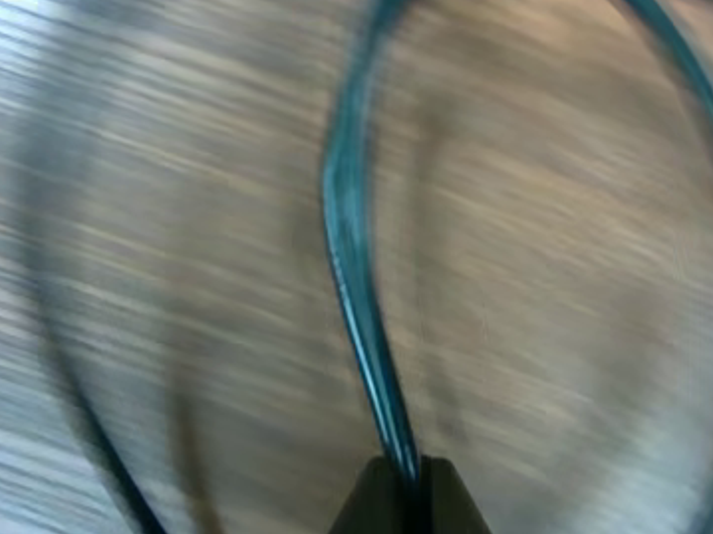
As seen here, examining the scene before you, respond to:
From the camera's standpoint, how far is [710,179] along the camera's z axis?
0.10 m

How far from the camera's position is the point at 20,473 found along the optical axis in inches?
4.05

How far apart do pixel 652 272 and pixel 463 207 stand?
31mm

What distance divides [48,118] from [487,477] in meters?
0.09

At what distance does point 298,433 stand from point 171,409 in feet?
0.07

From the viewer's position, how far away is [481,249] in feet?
0.32

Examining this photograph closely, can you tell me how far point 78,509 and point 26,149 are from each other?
0.06 metres

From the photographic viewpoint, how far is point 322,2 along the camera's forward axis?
100mm

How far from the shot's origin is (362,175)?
3.93 inches

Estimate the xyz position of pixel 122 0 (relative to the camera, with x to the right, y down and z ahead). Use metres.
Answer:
(-0.036, -0.041, 0.102)

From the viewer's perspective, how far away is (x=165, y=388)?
0.333ft

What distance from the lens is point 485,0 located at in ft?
0.32

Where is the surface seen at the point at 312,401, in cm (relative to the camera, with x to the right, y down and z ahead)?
(-0.6, 2.1, 10.0)

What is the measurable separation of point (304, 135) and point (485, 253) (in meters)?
0.03

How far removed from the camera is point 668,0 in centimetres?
9.6

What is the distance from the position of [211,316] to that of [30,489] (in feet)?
0.12

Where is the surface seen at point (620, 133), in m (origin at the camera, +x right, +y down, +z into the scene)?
(0.042, -0.021, 0.097)

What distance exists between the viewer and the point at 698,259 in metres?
0.10
